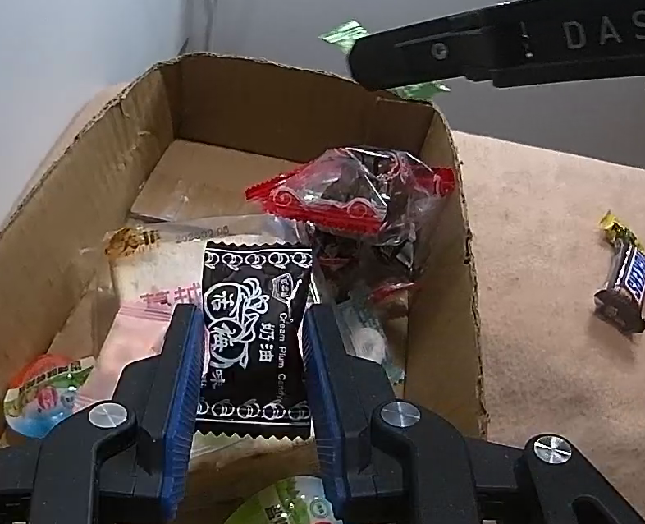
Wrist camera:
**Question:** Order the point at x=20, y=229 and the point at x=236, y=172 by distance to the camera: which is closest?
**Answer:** The point at x=20, y=229 sits closer.

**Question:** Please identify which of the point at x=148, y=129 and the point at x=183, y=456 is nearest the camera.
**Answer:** Going with the point at x=183, y=456.

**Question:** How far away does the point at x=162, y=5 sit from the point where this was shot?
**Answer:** About 20.6 in from the camera.

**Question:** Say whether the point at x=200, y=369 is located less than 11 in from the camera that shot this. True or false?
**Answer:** True.

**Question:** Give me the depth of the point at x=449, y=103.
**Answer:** Its depth is about 31.6 in.

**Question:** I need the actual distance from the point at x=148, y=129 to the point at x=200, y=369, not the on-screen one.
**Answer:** Estimated: 7.9 in.

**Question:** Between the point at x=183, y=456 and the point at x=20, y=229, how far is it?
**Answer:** About 5.3 in, straight-line.

